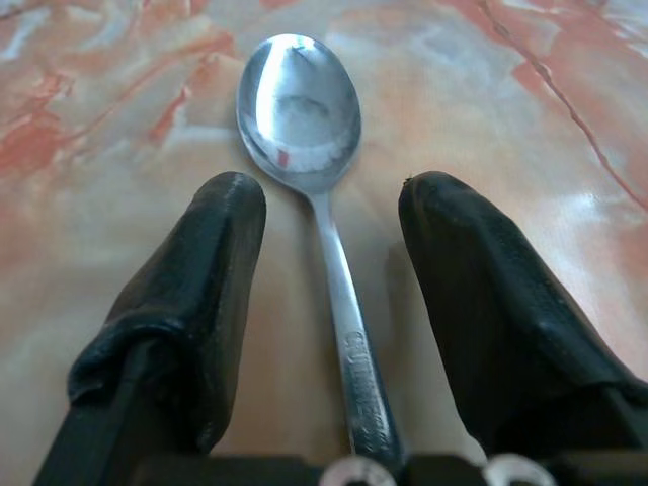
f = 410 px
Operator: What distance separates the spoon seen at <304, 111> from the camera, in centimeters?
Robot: 13.1 centimeters
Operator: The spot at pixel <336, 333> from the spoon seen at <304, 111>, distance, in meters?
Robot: 0.072 meters
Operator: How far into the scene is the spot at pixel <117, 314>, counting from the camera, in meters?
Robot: 0.062 meters
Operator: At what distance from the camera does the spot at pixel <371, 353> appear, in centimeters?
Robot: 9.4 centimeters
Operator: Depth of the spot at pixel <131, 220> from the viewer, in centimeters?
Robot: 13.1 centimeters
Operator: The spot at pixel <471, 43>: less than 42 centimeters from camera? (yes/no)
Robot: yes
